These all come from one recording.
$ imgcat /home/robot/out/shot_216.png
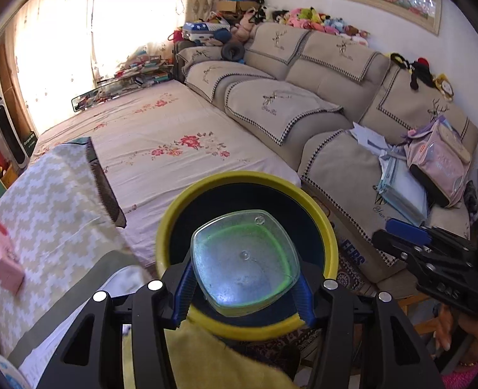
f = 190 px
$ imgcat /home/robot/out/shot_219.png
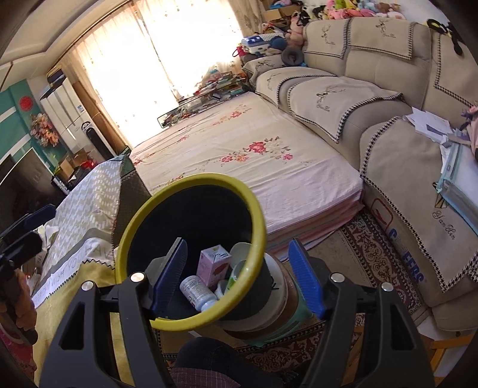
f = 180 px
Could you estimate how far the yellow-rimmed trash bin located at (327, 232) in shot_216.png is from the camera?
9.5 inches
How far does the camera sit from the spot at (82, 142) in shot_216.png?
10.7 inches
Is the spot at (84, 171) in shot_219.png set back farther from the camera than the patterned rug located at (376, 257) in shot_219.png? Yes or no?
Yes
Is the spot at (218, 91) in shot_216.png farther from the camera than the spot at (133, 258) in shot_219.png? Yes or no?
Yes
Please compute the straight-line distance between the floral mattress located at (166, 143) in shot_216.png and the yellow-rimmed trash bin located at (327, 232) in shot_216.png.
42.3 inches
